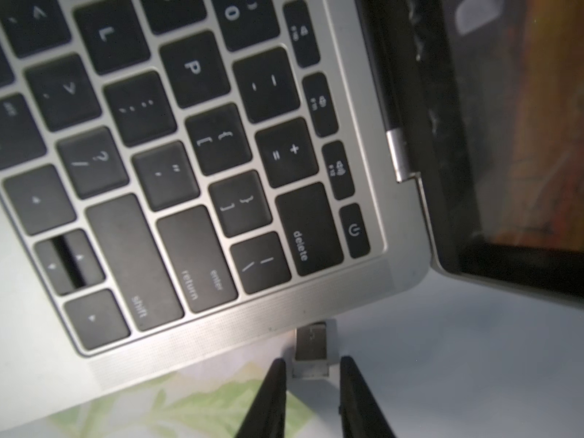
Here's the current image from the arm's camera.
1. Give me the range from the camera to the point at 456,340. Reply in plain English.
96 millimetres.
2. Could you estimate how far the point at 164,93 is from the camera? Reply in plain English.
76 millimetres or so.
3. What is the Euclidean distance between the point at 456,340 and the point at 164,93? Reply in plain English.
It comes to 135 millimetres.
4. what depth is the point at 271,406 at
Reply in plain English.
Maybe 69 millimetres.
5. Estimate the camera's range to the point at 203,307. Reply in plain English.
I'd say 83 millimetres.
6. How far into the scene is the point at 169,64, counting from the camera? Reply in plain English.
Close to 74 millimetres.
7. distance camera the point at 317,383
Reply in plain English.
Its depth is about 96 millimetres.
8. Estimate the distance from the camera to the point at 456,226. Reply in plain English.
That's 74 millimetres.
